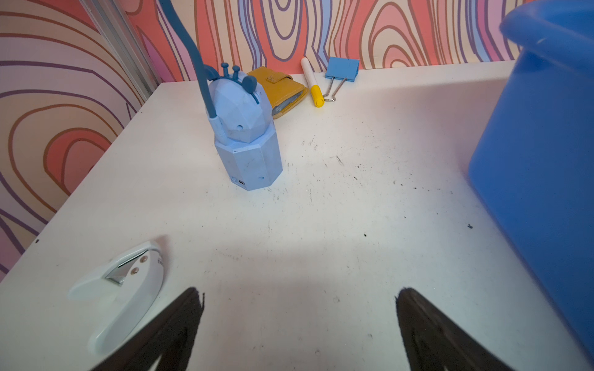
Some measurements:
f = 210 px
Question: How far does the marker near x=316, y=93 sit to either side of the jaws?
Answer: 2.7 cm right.

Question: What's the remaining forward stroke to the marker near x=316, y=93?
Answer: About 26.5 cm.

